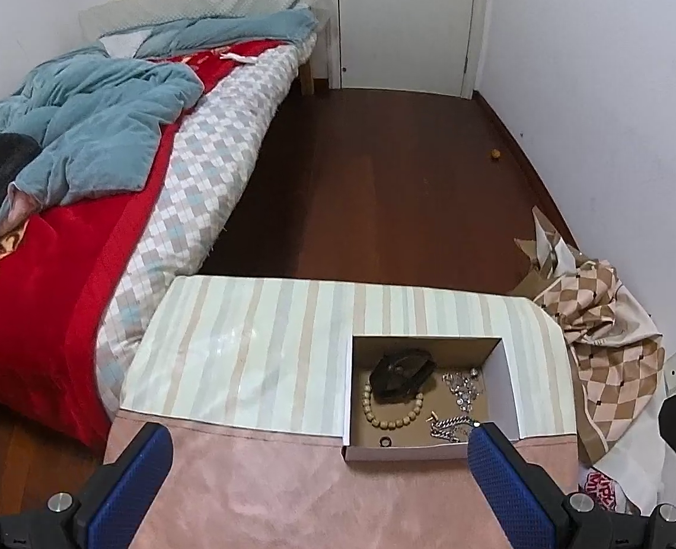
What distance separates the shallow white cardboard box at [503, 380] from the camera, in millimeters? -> 363
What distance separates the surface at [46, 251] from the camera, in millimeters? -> 502
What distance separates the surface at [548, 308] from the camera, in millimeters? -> 753
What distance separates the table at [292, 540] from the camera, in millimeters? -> 299
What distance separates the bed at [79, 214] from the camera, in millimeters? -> 574
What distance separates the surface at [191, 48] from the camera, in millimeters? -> 1449
